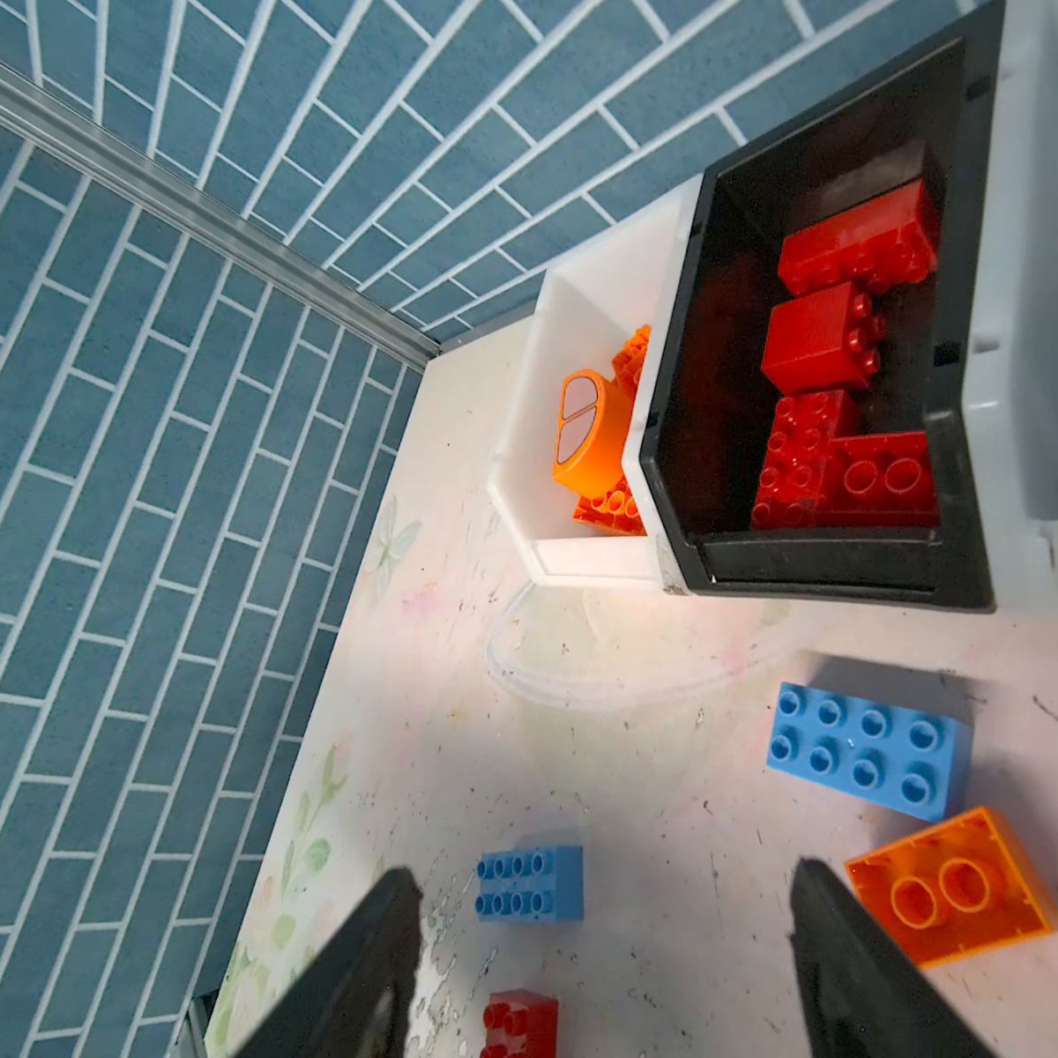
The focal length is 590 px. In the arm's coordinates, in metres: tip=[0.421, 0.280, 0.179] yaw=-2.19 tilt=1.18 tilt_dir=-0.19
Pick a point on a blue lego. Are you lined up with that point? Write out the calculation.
Blue lego: pixel (889, 755)
Where the gripper would land if lowered straight down: (927, 907)
Offset right in the picture ≈ -0.001 m
Offset up in the picture ≈ 0.042 m
Picture right, in the arm's axes = (cos(yaw), sin(yaw)) = (cos(-2.19), sin(-2.19)) = (-0.580, -0.814)
Picture up, in the arm's axes = (-sin(yaw), cos(yaw)) = (0.814, -0.580)
Move = offset right × picture right + offset up × picture up = -0.001 × (-0.580, -0.814) + 0.042 × (0.814, -0.580) = (0.035, -0.024) m
Goal = tip + move = (0.421, 0.280) + (0.035, -0.024) = (0.456, 0.256) m
Distance to move = √(0.035² + (-0.024)²) = 0.042 m
Lined up (within 0.02 m)? 0.042 ≥ 0.02, so no
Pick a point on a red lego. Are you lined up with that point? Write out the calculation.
Red lego: pixel (876, 244)
Where the gripper would land if lowered straight down: (927, 907)
Offset right in the picture ≈ 0.049 m (measured parallel to the ground, though from here the point appears left of the landing spot)
Offset up in the picture ≈ 0.234 m
Picture right, in the arm's axes = (cos(yaw), sin(yaw)) = (cos(-2.19), sin(-2.19)) = (-0.580, -0.814)
Picture up, in the arm's axes = (-sin(yaw), cos(yaw)) = (0.814, -0.580)
Move = offset right × picture right + offset up × picture up = 0.049 × (-0.580, -0.814) + 0.234 × (0.814, -0.580) = (0.162, -0.176) m
Goal = tip + move = (0.421, 0.280) + (0.162, -0.176) = (0.583, 0.104) m
Distance to move = √(0.162² + (-0.176)²) = 0.239 m
Lined up (within 0.02 m)? 0.239 ≥ 0.02, so no
